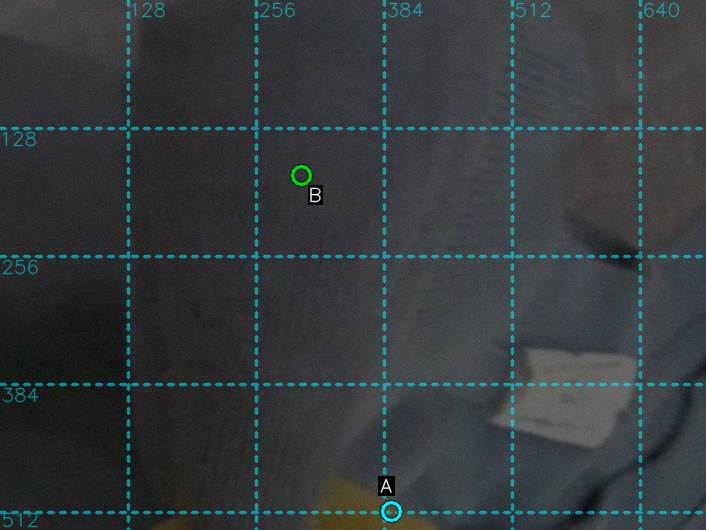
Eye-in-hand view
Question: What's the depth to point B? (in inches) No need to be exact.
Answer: 3

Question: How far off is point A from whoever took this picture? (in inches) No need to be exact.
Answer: 3

